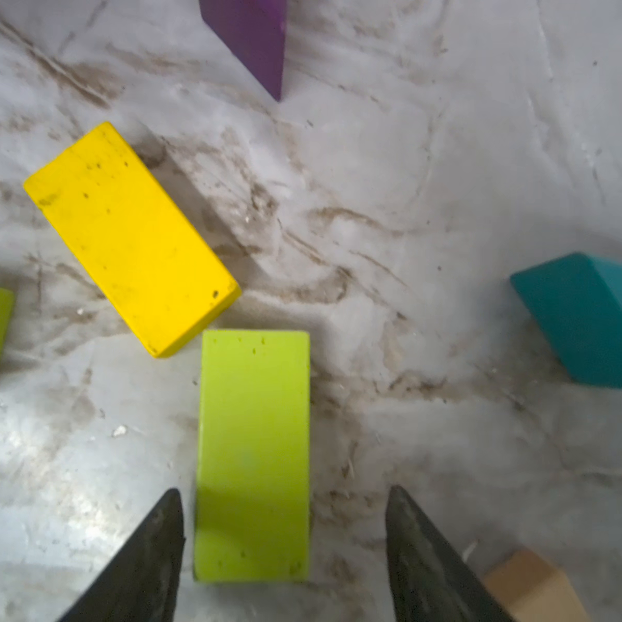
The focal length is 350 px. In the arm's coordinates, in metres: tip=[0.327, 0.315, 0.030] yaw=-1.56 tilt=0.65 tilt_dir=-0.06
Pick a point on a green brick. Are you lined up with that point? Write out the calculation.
Green brick: at (253, 430)
Where the gripper would land if lowered straight down: (288, 508)
Offset right in the image: about -0.010 m
Offset up in the image: about 0.020 m
Image right, in the arm's axes = (cos(yaw), sin(yaw)) = (cos(-1.56), sin(-1.56)) = (0.011, -1.000)
Image up, in the arm's axes = (-sin(yaw), cos(yaw)) = (1.000, 0.011)
Move = offset right * image right + offset up * image up = -0.010 * (0.011, -1.000) + 0.020 * (1.000, 0.011) = (0.020, 0.010) m
Goal = tip + move = (0.327, 0.315) + (0.020, 0.010) = (0.347, 0.325) m
Length of the move = sqrt(0.020^2 + 0.010^2) = 0.022 m
Lined up (within 0.02 m)? 0.022 >= 0.02, so no
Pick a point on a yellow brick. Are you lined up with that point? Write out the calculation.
Yellow brick: at (129, 237)
Where the gripper would land if lowered straight down: (288, 508)
Offset right in the image: about -0.045 m
Offset up in the image: about 0.067 m
Image right, in the arm's axes = (cos(yaw), sin(yaw)) = (cos(-1.56), sin(-1.56)) = (0.011, -1.000)
Image up, in the arm's axes = (-sin(yaw), cos(yaw)) = (1.000, 0.011)
Move = offset right * image right + offset up * image up = -0.045 * (0.011, -1.000) + 0.067 * (1.000, 0.011) = (0.067, 0.046) m
Goal = tip + move = (0.327, 0.315) + (0.067, 0.046) = (0.394, 0.361) m
Length of the move = sqrt(0.067^2 + 0.046^2) = 0.081 m
Lined up (within 0.02 m)? 0.081 >= 0.02, so no
